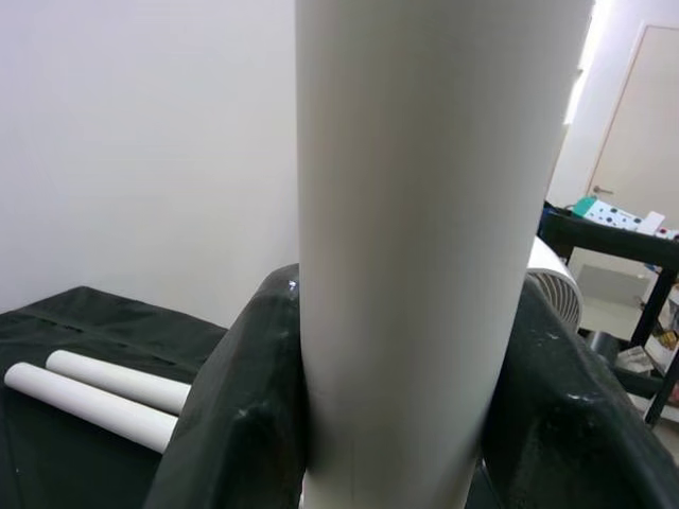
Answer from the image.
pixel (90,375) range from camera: 17.3 in
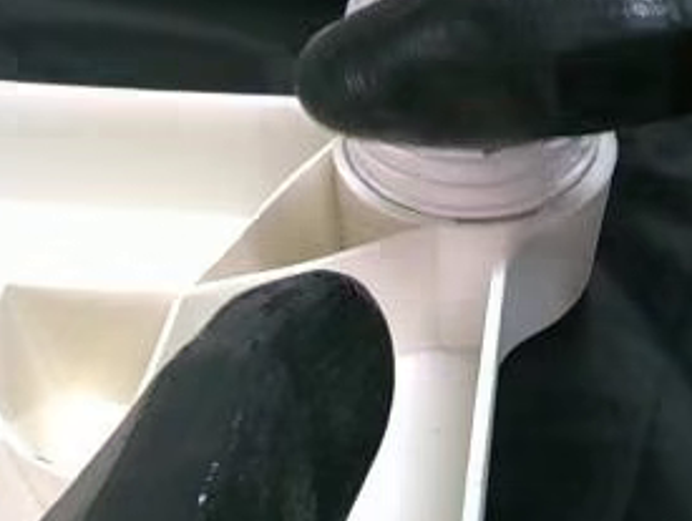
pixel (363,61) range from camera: 5.5 in
